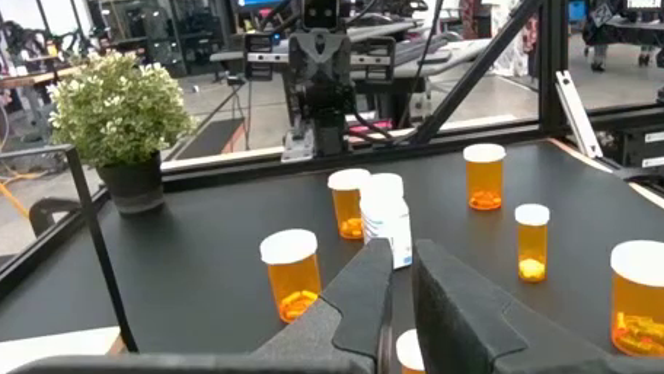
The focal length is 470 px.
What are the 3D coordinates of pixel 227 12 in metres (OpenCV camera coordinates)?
(-0.314, -0.530, 1.438)

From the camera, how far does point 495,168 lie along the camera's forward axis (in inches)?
20.53

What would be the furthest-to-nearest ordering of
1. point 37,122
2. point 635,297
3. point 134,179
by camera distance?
point 37,122, point 134,179, point 635,297

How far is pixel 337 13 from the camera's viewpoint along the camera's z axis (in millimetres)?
584

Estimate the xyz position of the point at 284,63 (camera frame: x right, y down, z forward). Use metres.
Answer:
(-0.058, -0.154, 0.590)

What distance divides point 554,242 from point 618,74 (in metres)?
5.034

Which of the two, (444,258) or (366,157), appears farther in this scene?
(366,157)

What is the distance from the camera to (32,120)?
4.766 m

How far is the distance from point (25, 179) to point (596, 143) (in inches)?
191.00

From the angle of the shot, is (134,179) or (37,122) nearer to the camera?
(134,179)

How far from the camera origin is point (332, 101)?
73.2 cm

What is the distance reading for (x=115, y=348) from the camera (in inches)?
13.16

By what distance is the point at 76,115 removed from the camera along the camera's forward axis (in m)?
0.586

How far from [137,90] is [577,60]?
218.04 inches

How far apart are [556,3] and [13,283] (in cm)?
79.1

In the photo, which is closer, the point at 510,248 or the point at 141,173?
the point at 510,248

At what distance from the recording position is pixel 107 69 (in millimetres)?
604

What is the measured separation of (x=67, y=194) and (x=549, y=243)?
64.4cm

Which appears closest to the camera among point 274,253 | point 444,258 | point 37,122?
point 444,258

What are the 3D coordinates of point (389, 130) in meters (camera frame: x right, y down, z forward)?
(0.102, -0.100, 0.824)

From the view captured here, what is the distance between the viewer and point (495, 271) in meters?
0.423

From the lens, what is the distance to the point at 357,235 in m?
0.520

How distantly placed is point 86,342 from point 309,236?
0.177m
